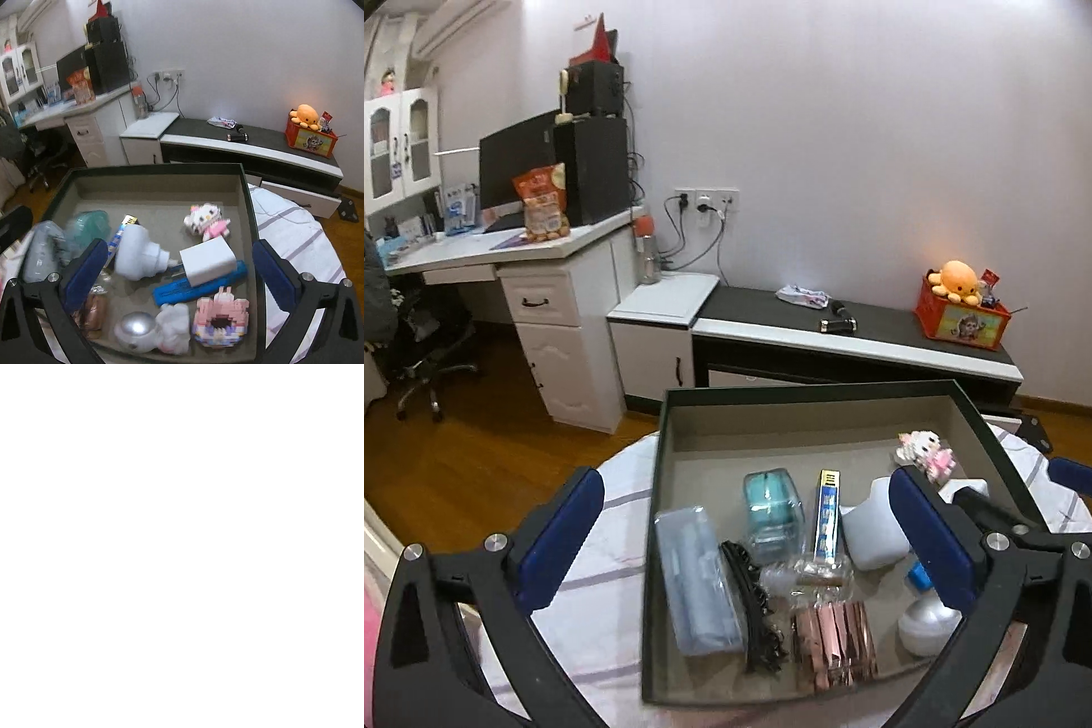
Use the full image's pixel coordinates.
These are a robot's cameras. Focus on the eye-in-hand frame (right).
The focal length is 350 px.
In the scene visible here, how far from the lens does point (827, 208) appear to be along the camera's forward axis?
1.113 m

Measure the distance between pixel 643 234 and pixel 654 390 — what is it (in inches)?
22.79

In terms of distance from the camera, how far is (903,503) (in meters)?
0.094

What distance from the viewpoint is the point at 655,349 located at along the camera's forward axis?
1151 millimetres

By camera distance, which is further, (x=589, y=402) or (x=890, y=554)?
(x=589, y=402)

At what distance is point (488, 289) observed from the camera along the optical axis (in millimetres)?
1709

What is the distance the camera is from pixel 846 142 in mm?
957

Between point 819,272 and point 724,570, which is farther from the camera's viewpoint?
point 819,272

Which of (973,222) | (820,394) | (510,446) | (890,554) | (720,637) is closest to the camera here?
(720,637)

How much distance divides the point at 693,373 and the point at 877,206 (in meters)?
0.887

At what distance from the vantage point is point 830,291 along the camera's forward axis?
1.287 m

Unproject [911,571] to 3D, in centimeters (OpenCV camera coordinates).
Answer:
(12.9, 14.8, 18.7)

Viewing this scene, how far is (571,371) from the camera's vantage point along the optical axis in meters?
1.091

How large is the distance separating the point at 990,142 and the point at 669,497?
4.733 feet

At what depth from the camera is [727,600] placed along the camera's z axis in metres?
0.144

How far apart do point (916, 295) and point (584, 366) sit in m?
1.252

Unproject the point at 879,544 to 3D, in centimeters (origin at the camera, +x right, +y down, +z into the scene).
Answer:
(9.9, 11.9, 18.9)
